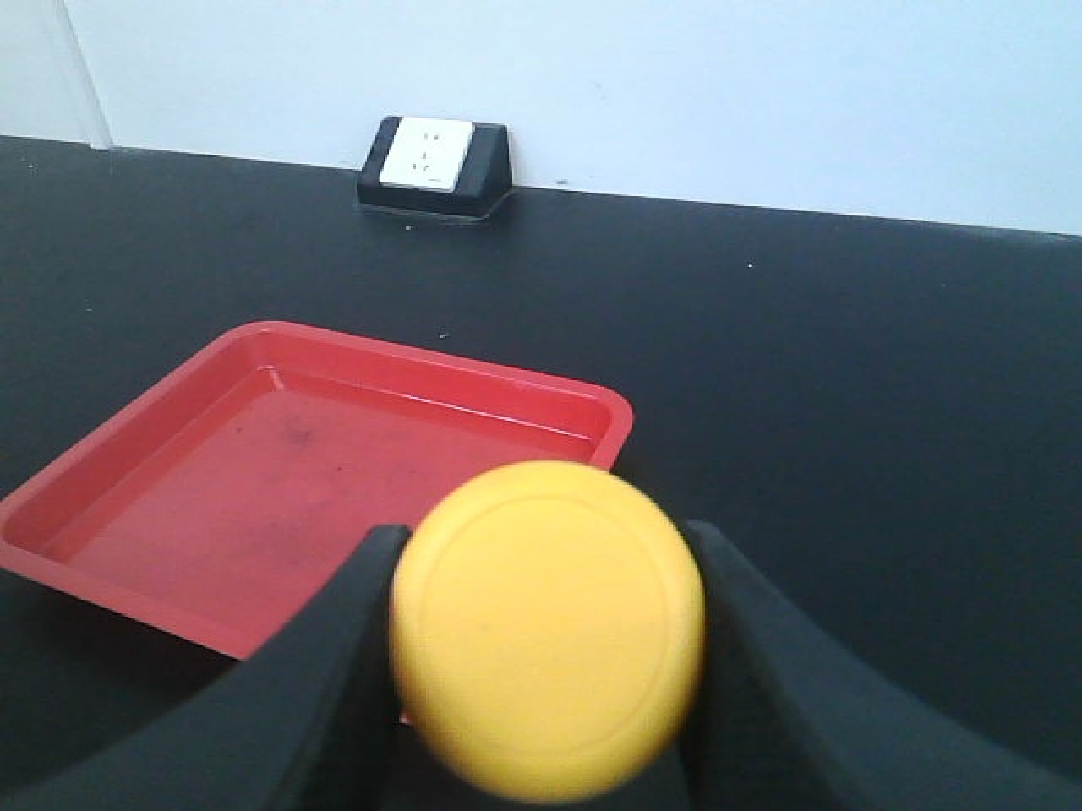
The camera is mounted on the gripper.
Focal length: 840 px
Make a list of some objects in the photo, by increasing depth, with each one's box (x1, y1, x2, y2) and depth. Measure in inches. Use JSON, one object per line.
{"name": "red tray", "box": [0, 323, 632, 657], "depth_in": 21.0}
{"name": "black power outlet box", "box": [357, 117, 512, 218], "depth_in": 34.2}

